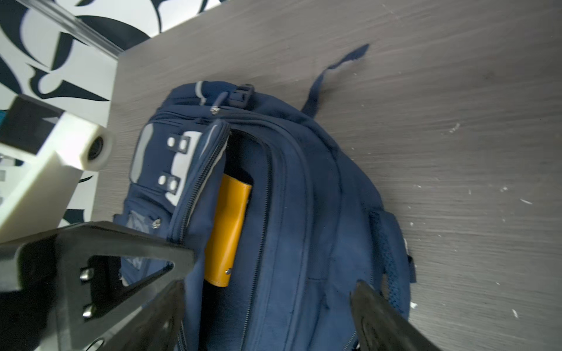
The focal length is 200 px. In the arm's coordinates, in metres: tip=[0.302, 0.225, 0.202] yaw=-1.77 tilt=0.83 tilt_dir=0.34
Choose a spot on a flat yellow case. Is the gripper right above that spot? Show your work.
Flat yellow case: at (229, 231)
Where the gripper would land: (322, 256)
Error right in the image ≈ -0.082 m
Error up in the image ≈ 0.020 m
Image right, in the arm's axes = (cos(yaw), sin(yaw)) = (cos(-1.77), sin(-1.77)) = (-0.198, -0.980)
Image up, in the arm's axes = (-sin(yaw), cos(yaw)) = (0.980, -0.198)
Move = error right * image right + error up * image up = -0.082 * (-0.198, -0.980) + 0.020 * (0.980, -0.198) = (0.036, 0.076) m
Target = tip + move = (0.302, 0.225) + (0.036, 0.076) = (0.338, 0.301) m
Length of the move = sqrt(0.036^2 + 0.076^2) = 0.084 m
Lined up (within 0.02 m)? 0.084 >= 0.02, so no
